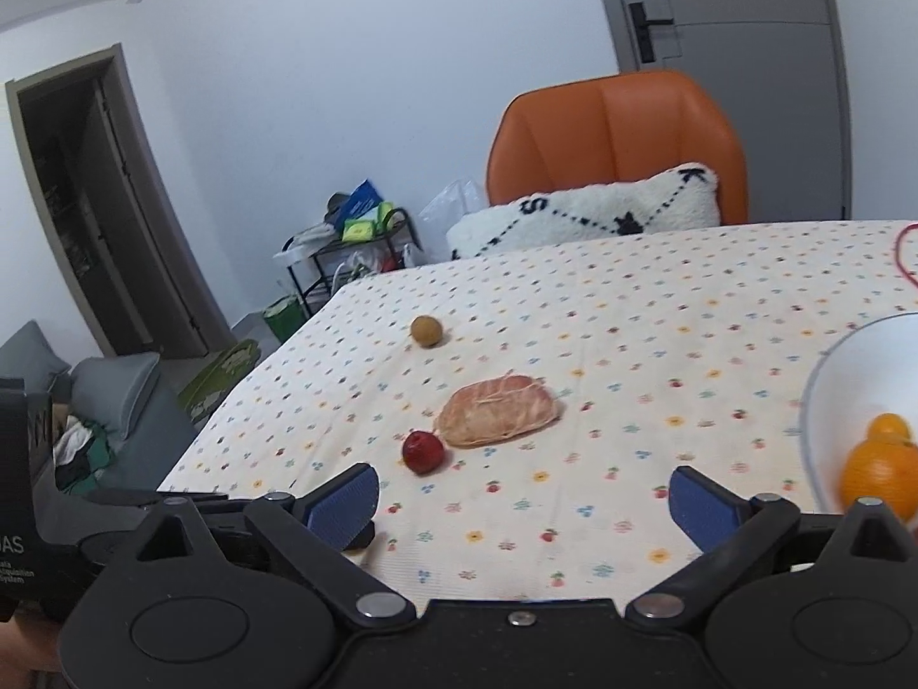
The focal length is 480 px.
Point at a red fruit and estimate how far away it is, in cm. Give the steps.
Location: (423, 450)
Edges: (407, 436), (439, 468)
Span in the image = √((439 − 407)² + (468 − 436)²) = 45 px
Actual span ≈ 2.6 cm
Distance = focal length × actual span ÷ span in the image = 480 × 2.6 ÷ 45 = 27.7 cm
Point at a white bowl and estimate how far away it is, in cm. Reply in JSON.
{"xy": [845, 374], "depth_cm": 19.9}
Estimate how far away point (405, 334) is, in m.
0.417
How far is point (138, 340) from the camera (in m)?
2.720
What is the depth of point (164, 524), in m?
0.067
